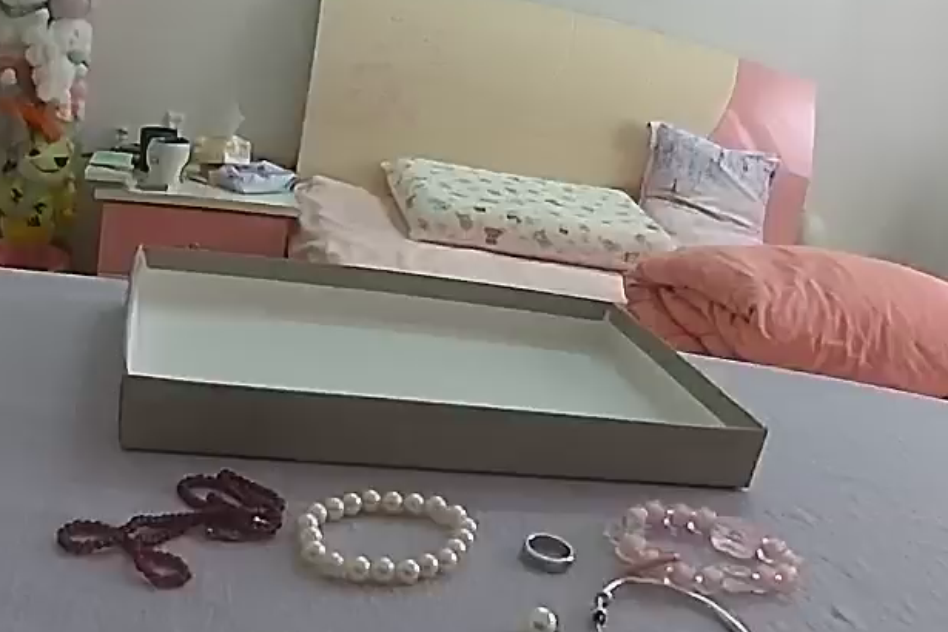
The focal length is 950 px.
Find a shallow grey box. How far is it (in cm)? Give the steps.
Location: (262, 318)
Edge pixels: (122, 347), (720, 389)
Span in pixels = sqrt((720 - 122)^2 + (389 - 347)^2) = 599 px
Real span: about 34.1 cm
Distance = focal length * real span / span in pixels = 950 * 34.1 / 599 = 54.1 cm
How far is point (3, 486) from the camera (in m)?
0.366
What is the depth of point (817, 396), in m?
0.651
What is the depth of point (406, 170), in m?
2.211
